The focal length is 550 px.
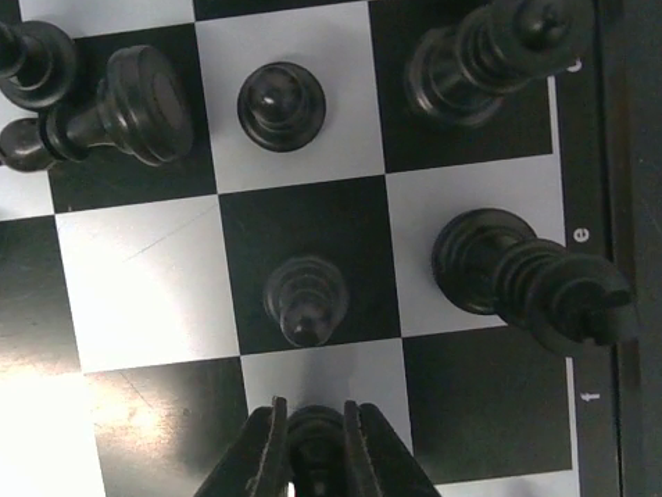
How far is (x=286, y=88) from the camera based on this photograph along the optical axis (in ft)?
0.253

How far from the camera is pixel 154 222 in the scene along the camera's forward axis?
0.101 metres

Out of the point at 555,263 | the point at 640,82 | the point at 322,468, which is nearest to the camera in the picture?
the point at 555,263

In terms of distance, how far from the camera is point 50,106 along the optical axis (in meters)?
0.094

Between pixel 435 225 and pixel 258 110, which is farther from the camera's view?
pixel 435 225

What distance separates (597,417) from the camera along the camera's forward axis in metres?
0.110

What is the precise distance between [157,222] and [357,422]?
0.170 ft

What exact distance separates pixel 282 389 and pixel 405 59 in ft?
0.219

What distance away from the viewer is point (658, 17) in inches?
4.61

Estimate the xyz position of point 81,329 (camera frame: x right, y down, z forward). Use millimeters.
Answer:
(-49, 16, 103)

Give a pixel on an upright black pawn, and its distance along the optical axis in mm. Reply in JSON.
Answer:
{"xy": [317, 454], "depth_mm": 92}

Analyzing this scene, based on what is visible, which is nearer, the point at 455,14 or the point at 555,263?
the point at 555,263

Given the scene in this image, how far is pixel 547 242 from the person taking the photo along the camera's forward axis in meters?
0.080

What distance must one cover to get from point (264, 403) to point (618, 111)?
0.087m

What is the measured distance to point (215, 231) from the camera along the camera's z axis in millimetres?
102

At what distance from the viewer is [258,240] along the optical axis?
0.102 metres

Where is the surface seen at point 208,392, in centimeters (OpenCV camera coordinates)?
(-2.4, 2.8, 10.6)

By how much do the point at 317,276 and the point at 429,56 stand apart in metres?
0.042
